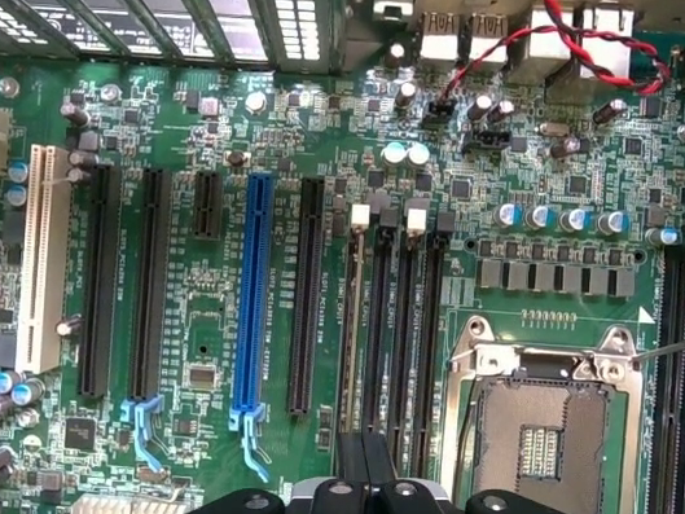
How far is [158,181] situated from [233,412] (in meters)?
0.092

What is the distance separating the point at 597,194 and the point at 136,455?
211mm

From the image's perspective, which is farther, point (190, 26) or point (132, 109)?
point (132, 109)

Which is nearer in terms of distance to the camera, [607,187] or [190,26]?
[190,26]

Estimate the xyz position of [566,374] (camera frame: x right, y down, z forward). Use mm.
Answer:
(88, 46, 203)

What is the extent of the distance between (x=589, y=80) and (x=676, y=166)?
0.060 m

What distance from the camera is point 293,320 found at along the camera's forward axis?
7.86 inches

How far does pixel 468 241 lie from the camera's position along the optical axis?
204mm

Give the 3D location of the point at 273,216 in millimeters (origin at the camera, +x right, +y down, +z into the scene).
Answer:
(-27, -16, 202)

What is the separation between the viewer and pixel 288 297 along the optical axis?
0.203 metres

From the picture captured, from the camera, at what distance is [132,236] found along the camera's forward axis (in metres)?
0.201

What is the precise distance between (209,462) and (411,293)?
10.5 centimetres

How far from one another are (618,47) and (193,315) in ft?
0.597

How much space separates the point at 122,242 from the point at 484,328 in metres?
0.148

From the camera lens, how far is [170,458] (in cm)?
20.1

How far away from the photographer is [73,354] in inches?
7.87

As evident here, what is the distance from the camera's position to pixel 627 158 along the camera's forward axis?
0.205m

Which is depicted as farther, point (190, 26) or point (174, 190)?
point (174, 190)

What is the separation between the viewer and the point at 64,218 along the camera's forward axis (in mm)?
195

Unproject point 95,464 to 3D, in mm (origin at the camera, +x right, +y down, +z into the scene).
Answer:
(-100, 84, 200)

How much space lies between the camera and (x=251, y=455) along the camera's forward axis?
0.621 ft
